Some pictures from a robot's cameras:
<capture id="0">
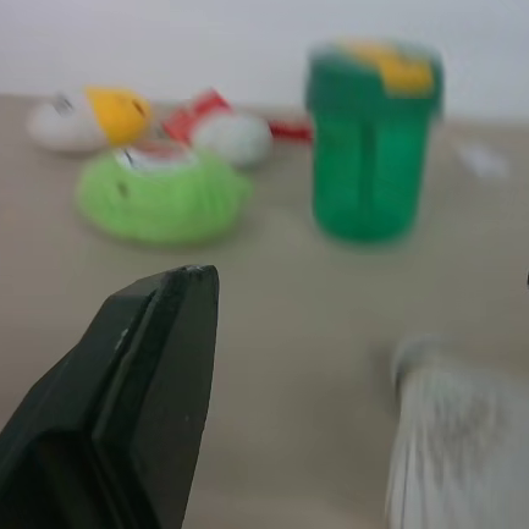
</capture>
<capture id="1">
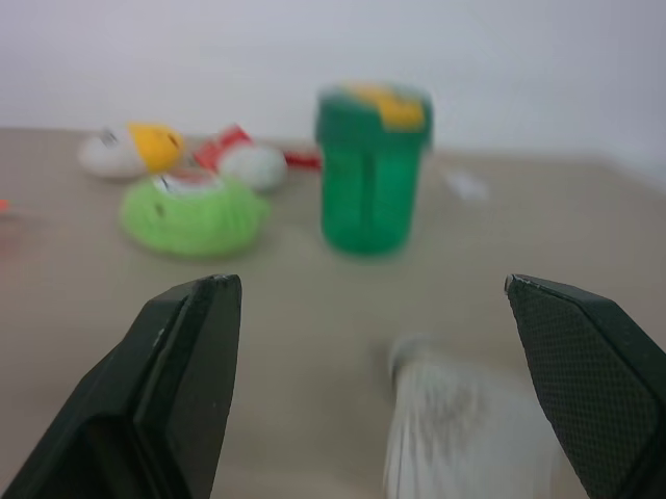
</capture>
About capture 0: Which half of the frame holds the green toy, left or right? Left
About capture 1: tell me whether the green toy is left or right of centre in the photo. Left
